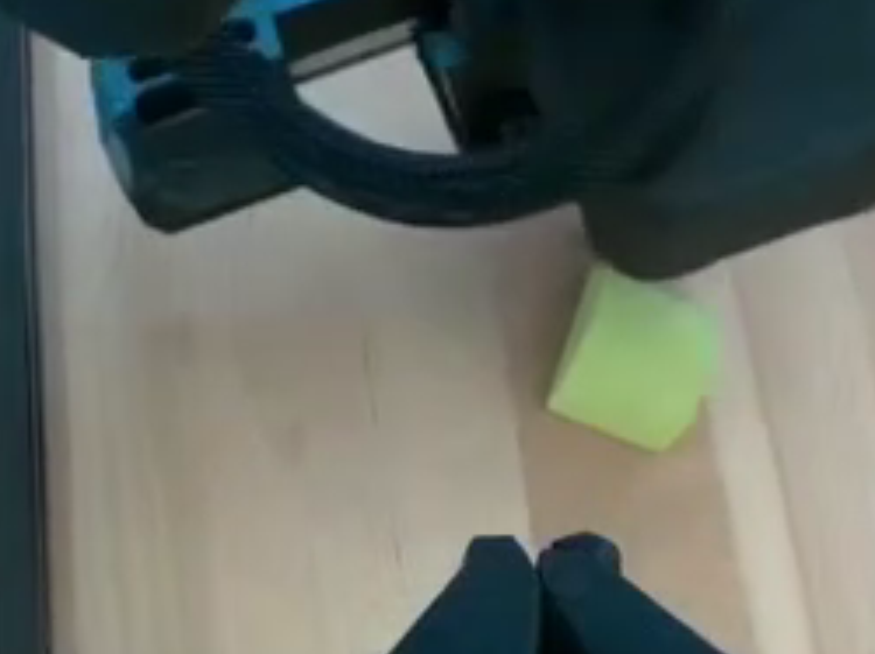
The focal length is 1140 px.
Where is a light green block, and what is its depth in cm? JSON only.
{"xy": [638, 368], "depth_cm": 25.9}
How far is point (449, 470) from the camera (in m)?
0.248
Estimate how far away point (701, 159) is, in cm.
13.8
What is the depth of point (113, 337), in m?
0.244
